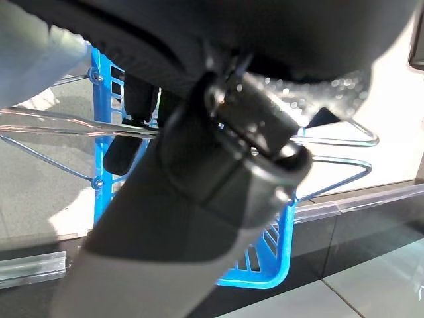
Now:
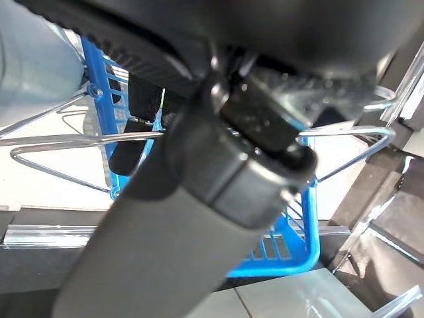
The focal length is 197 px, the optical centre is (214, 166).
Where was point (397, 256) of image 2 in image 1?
out of view
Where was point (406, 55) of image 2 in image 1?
out of view
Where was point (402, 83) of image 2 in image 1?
out of view
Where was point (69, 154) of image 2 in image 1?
hidden
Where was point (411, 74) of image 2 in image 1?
out of view
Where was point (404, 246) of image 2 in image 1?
out of view
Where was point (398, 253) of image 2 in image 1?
out of view
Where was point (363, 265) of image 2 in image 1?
out of view
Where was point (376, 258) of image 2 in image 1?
out of view
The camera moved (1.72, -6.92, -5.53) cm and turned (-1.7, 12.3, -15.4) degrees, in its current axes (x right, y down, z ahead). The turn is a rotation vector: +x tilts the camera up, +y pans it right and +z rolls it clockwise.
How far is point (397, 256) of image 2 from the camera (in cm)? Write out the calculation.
Match in image 1: out of view, so can't triangulate
Depth by eye ~ 121.1 cm
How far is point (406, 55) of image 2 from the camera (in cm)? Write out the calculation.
Match in image 1: out of view, so can't triangulate
Depth by eye ~ 89.0 cm
